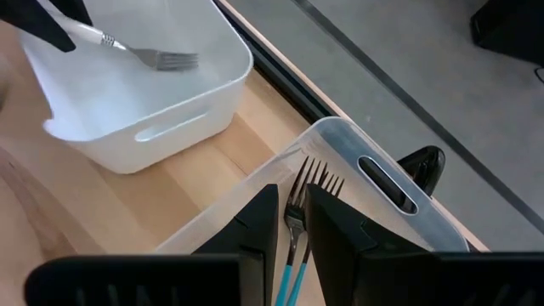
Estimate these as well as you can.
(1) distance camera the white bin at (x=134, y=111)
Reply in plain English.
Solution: The white bin at (x=134, y=111) sits 255 millimetres from the camera.
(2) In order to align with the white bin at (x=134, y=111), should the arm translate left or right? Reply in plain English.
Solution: To reach the white bin at (x=134, y=111), the hand has to go left.
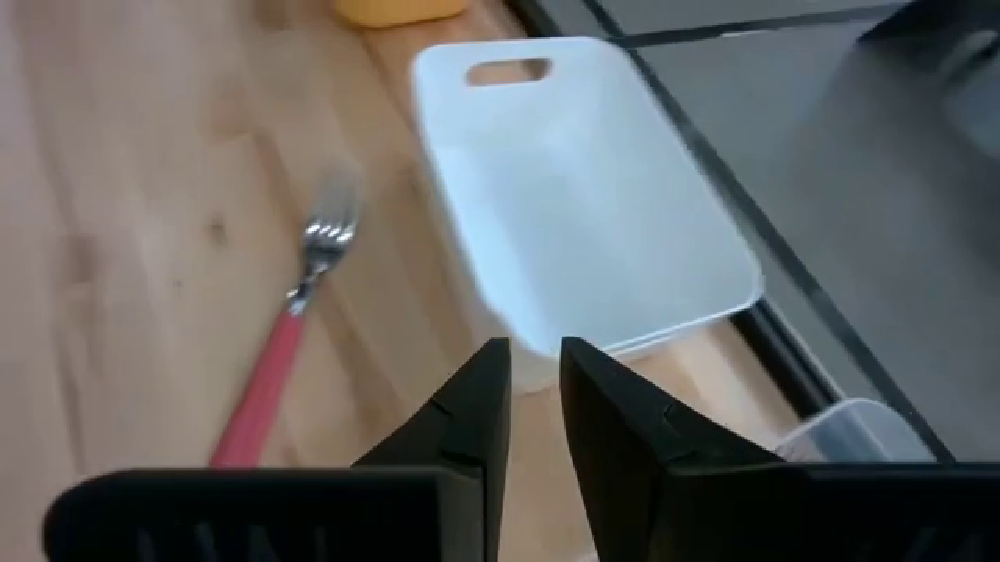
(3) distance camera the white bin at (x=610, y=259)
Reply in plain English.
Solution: The white bin at (x=610, y=259) sits 329 millimetres from the camera.
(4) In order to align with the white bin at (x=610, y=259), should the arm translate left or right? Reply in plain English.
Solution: To reach the white bin at (x=610, y=259), the hand has to go right.
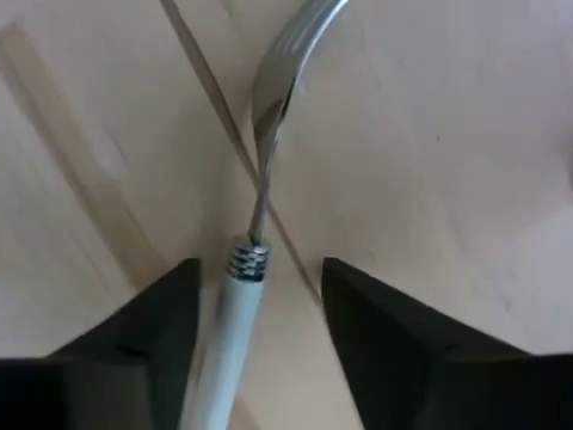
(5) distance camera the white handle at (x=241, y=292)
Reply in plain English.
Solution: The white handle at (x=241, y=292) sits 101 millimetres from the camera.
